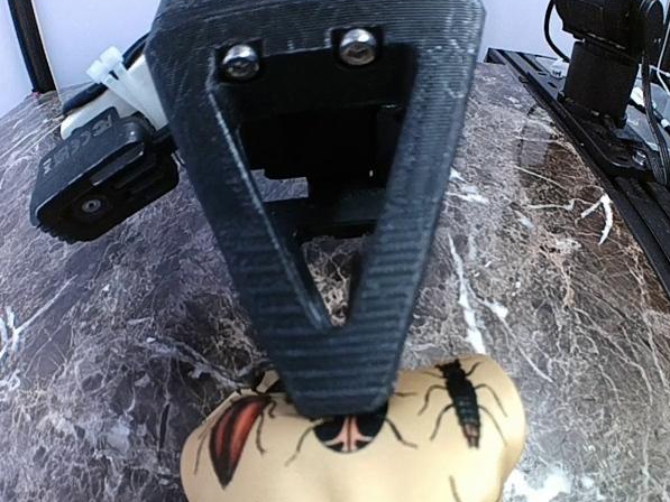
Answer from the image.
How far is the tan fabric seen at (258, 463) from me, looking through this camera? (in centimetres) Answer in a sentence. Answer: It's roughly 5.4 centimetres from the lens.
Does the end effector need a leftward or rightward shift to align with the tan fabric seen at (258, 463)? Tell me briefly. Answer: Left for the tan fabric seen at (258, 463).
